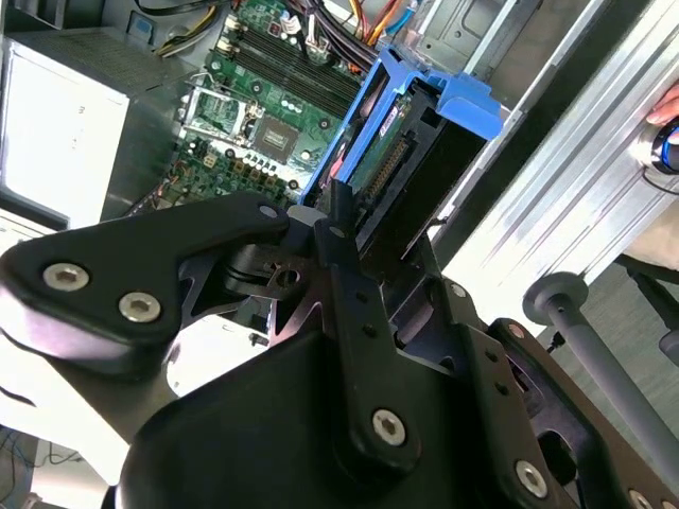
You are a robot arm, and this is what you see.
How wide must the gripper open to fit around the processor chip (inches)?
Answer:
1.6
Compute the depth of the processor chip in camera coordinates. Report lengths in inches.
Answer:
17.2
